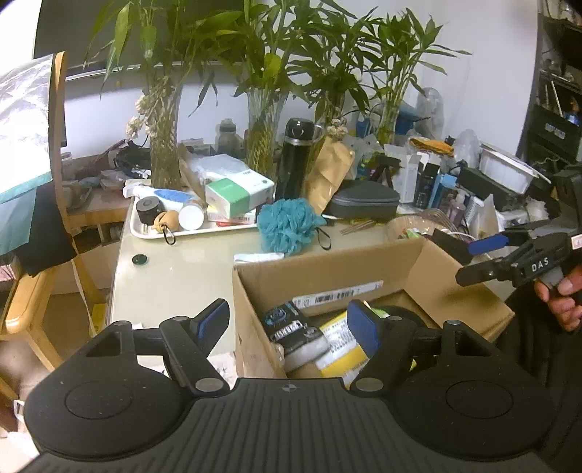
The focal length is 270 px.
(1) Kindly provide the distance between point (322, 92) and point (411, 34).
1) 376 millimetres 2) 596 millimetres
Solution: 1
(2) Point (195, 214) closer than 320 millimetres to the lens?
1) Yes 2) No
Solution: 2
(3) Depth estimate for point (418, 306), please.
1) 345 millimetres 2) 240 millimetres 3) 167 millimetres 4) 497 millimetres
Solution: 1
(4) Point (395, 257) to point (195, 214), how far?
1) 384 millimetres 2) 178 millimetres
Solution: 1
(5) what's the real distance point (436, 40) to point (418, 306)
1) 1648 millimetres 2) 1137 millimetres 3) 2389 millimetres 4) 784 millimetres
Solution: 1
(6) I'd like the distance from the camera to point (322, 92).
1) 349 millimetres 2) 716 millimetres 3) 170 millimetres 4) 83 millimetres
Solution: 2
